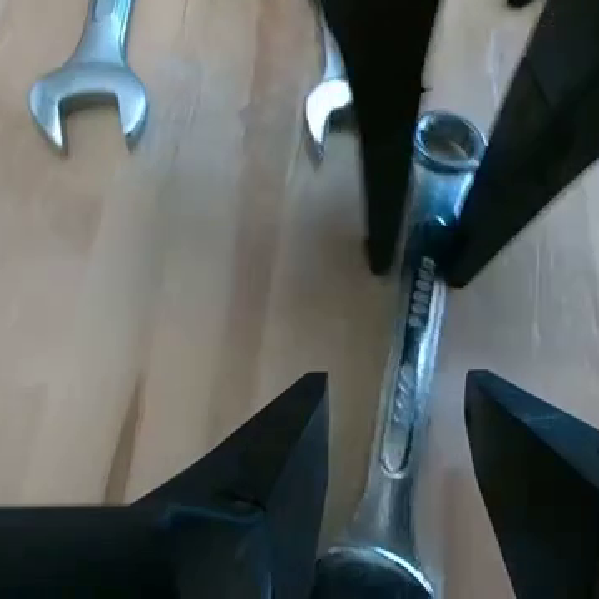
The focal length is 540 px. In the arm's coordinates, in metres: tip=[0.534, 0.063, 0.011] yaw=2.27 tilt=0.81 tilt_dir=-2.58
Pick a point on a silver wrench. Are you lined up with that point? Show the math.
Silver wrench: at (95, 80)
Going straight down, the gripper lands at: (389, 406)
Error right in the picture ≈ -0.079 m
Error up in the picture ≈ 0.085 m
Picture right, in the arm's axes = (cos(yaw), sin(yaw)) = (cos(2.27), sin(2.27)) = (-0.644, 0.765)
Picture up, in the arm's axes = (-sin(yaw), cos(yaw)) = (-0.765, -0.644)
Move = error right × picture right + error up × picture up = -0.079 × (-0.644, 0.765) + 0.085 × (-0.765, -0.644) = (-0.014, -0.115) m
Goal = tip + move = (0.534, 0.063) + (-0.014, -0.115) = (0.520, -0.052) m
Length of the move = √((-0.014)² + (-0.115)²) = 0.116 m
Lined up (within 0.02 m)? 0.116 ≥ 0.02, so no
